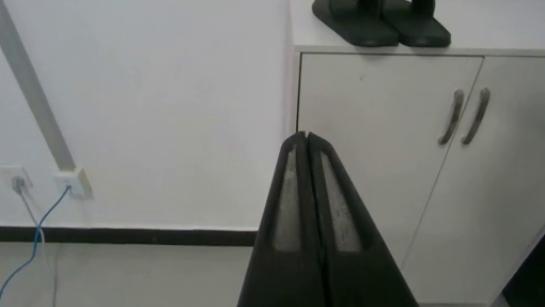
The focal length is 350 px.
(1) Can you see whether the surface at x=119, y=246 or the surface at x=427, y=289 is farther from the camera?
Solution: The surface at x=119, y=246
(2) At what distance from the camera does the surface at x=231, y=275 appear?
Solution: ~37.0 inches
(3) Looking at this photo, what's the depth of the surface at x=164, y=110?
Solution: ~29.6 inches
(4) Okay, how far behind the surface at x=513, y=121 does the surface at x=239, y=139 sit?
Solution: ~12.7 inches
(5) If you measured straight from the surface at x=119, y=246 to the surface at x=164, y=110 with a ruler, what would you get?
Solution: ~18.7 inches
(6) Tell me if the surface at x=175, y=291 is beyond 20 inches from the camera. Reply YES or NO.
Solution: YES
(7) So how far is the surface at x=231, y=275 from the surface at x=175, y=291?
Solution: ~5.8 inches
